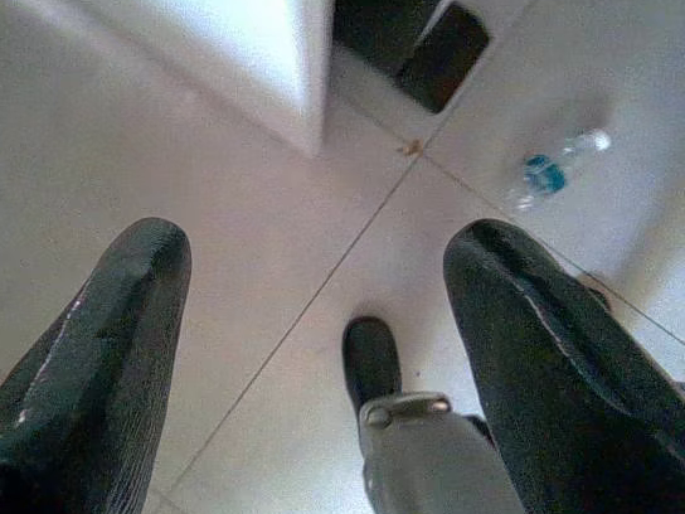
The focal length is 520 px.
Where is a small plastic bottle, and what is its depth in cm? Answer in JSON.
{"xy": [547, 174], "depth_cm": 61.2}
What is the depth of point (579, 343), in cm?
6.5
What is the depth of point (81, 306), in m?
0.069
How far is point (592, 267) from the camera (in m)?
0.639
